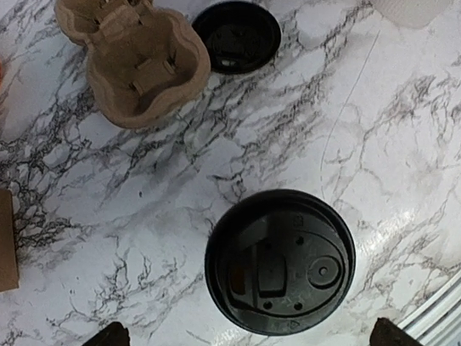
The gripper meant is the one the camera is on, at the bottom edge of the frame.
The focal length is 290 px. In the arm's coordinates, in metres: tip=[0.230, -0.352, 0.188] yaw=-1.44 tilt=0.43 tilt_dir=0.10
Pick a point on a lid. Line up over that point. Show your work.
Lid: at (279, 253)
Going straight down, the gripper lands at: (247, 291)
Offset right in the image ≈ 0.018 m
Offset up in the image ≈ 0.020 m
Image right, in the arm's axes = (cos(yaw), sin(yaw)) = (cos(-1.44), sin(-1.44)) = (0.130, -0.991)
Image up, in the arm's axes = (-sin(yaw), cos(yaw)) = (0.991, 0.130)
Move = offset right · image right + offset up · image up = 0.018 · (0.130, -0.991) + 0.020 · (0.991, 0.130) = (0.022, -0.015) m
Target = tip + move = (0.230, -0.352) + (0.022, -0.015) = (0.252, -0.367) m
Distance to move = √(0.022² + (-0.015)²) = 0.027 m
Lined up before the move (within 0.02 m)? 0.027 ≥ 0.02, so no
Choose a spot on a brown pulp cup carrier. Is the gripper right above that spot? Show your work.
Brown pulp cup carrier: at (149, 65)
Going straight down, the gripper lands at: (247, 291)
Offset right in the image ≈ -0.094 m
Offset up in the image ≈ 0.179 m
Image right, in the arm's axes = (cos(yaw), sin(yaw)) = (cos(-1.44), sin(-1.44)) = (0.130, -0.991)
Image up, in the arm's axes = (-sin(yaw), cos(yaw)) = (0.991, 0.130)
Move = offset right · image right + offset up · image up = -0.094 · (0.130, -0.991) + 0.179 · (0.991, 0.130) = (0.165, 0.116) m
Target = tip + move = (0.230, -0.352) + (0.165, 0.116) = (0.395, -0.236) m
Distance to move = √(0.165² + 0.116²) = 0.202 m
Lined up (within 0.02 m)? 0.202 ≥ 0.02, so no
